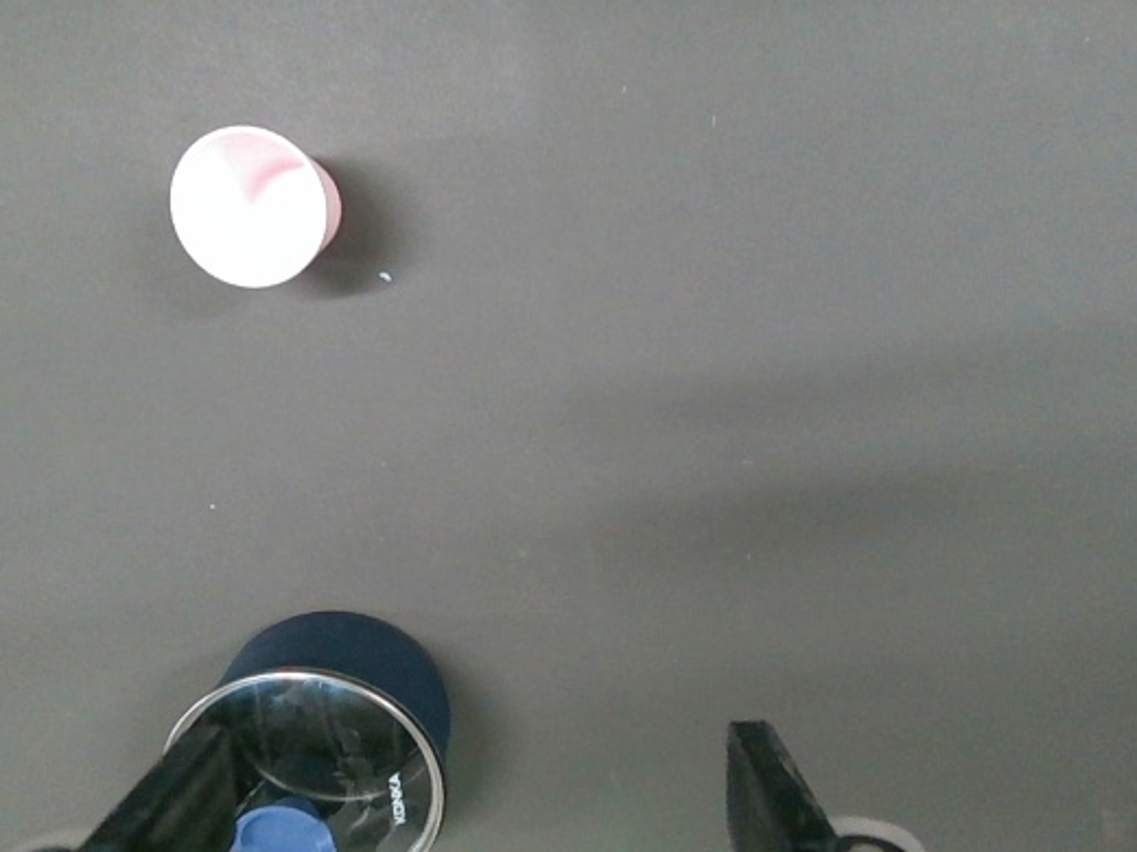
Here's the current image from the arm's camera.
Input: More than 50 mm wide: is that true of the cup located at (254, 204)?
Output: yep
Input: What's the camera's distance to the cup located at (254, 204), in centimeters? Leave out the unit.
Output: 42.7
